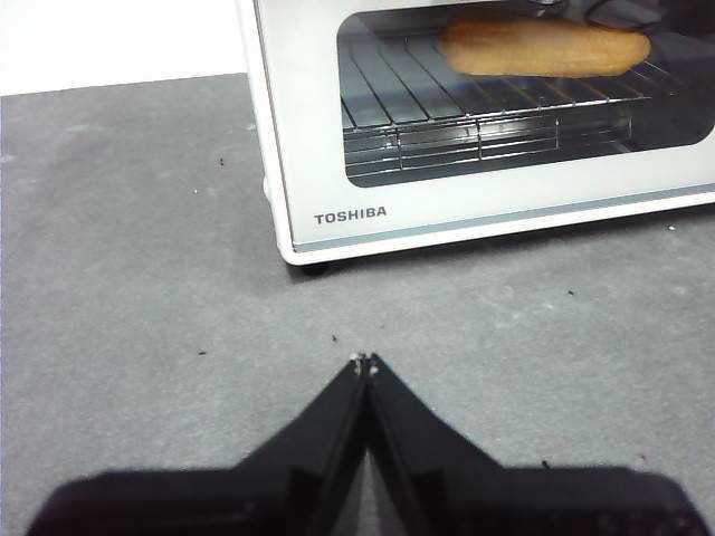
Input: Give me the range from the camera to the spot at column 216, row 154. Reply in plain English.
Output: About 47.6 cm.
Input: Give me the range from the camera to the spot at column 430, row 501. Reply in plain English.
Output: About 6.0 cm.
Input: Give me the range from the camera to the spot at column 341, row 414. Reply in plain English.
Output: About 9.6 cm.
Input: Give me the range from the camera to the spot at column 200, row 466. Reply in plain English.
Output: About 22.1 cm.
